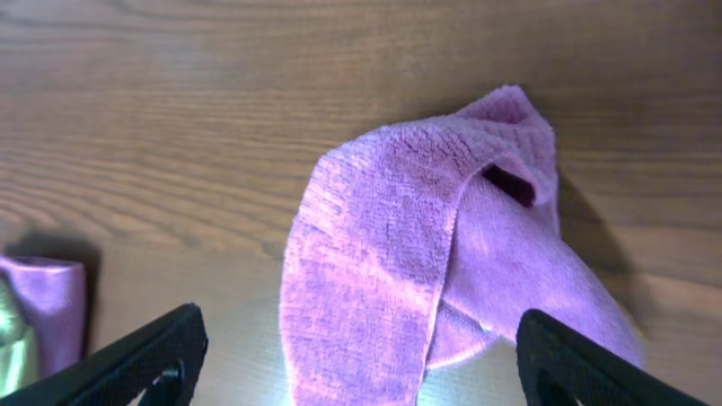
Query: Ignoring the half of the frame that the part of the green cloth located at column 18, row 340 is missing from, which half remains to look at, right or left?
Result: Left
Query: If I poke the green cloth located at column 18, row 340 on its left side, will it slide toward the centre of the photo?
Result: Yes
